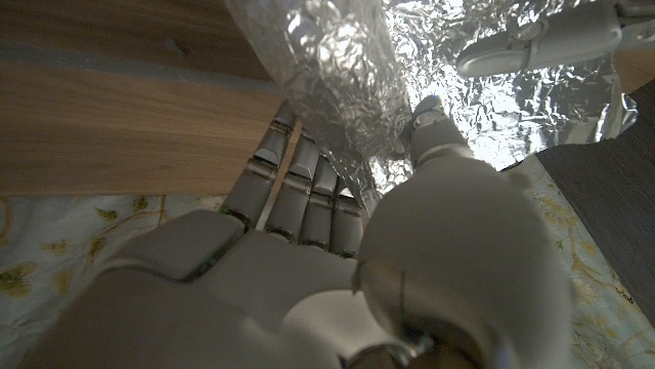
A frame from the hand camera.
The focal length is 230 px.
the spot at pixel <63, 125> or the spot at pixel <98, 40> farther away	the spot at pixel <63, 125>
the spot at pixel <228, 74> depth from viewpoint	26.9 cm
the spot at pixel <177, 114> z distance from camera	30.0 cm
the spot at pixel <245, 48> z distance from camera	24.8 cm
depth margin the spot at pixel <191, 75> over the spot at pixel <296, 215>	14.5 cm
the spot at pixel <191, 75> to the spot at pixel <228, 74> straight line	4.0 cm
